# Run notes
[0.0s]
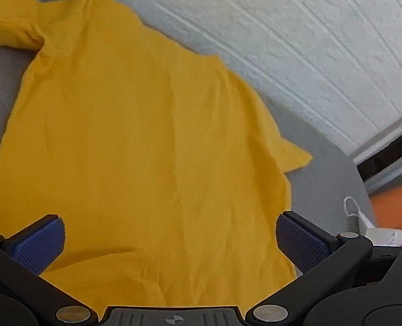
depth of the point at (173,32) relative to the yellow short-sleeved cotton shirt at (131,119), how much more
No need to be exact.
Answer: Close to 0.21 m.
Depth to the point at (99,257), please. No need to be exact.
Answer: The depth is 0.24 m.
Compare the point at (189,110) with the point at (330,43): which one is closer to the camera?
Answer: The point at (189,110).
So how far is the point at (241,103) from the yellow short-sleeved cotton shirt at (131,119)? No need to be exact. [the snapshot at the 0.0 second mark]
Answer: Straight line: 0.22 m.
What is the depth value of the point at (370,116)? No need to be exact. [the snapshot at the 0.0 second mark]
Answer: It's 0.78 m away.
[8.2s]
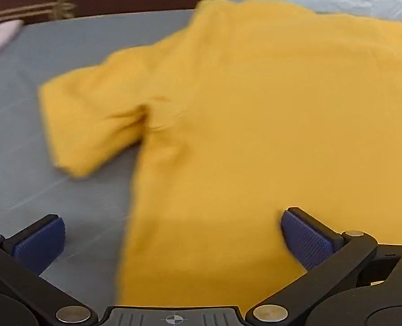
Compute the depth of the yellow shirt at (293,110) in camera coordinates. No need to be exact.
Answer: About 0.19 m from the camera.
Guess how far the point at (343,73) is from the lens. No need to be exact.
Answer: Looks like 0.20 m.
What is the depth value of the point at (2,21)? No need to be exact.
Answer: Approximately 0.33 m.
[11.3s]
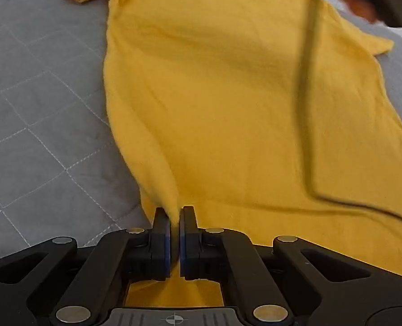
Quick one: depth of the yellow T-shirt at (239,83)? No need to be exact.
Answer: About 0.30 m.
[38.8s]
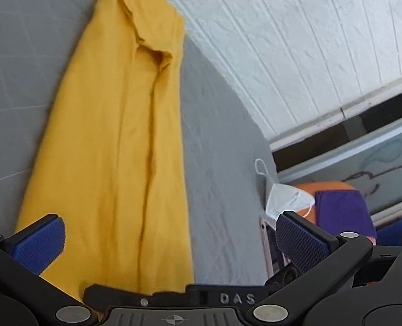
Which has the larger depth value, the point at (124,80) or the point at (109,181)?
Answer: The point at (124,80), it's more distant.
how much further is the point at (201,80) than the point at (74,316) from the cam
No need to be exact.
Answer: The point at (201,80) sits 0.56 m further back.
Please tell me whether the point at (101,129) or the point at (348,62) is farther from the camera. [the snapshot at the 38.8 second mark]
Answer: The point at (348,62) is the farther one.
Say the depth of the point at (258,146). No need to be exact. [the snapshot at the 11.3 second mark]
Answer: The depth is 0.25 m.
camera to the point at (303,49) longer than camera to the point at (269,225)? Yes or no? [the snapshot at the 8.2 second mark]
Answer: Yes.
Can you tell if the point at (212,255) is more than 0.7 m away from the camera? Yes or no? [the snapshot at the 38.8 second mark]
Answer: No.
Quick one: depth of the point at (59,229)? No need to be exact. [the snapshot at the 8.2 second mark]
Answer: I'd say 0.13 m.
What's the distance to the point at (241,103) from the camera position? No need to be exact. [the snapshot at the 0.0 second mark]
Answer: It's 0.50 m away.
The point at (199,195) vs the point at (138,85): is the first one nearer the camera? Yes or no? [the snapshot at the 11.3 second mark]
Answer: Yes.
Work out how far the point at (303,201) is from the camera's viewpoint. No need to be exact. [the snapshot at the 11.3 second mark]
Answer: I'd estimate 0.23 m.
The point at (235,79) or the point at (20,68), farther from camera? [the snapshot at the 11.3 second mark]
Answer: My answer is the point at (235,79).
